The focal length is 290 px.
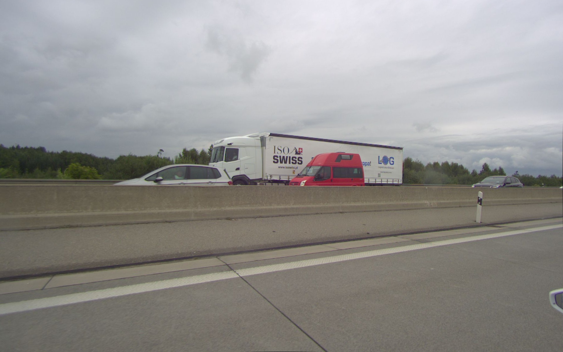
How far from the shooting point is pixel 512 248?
649cm

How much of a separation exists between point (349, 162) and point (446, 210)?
6.86m

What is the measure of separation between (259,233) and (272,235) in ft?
1.08

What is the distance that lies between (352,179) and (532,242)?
35.7 ft

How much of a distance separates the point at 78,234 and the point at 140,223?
4.11ft

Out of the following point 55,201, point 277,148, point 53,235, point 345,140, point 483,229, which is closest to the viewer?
point 53,235

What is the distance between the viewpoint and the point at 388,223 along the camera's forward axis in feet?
29.0

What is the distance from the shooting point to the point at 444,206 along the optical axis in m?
12.8

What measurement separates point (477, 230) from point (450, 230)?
0.80 meters

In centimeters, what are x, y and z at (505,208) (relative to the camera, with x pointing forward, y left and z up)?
(1343, -1033, -137)

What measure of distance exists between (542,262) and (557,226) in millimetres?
6275

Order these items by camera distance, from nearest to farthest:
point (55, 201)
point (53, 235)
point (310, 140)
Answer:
point (53, 235)
point (55, 201)
point (310, 140)

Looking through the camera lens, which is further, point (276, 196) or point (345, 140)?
point (345, 140)

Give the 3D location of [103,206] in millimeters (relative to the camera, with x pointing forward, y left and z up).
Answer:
(6624, 4134, -636)

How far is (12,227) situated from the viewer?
5763mm

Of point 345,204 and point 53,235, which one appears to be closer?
point 53,235

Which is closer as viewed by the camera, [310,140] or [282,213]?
[282,213]

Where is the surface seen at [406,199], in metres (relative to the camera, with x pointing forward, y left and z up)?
(11.78, -5.02, -0.84)

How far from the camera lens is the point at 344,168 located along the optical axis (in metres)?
18.0

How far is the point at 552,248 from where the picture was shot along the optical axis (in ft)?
21.3

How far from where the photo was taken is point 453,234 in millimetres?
7898

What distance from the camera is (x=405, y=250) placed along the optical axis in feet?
19.8

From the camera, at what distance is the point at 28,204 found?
598 cm
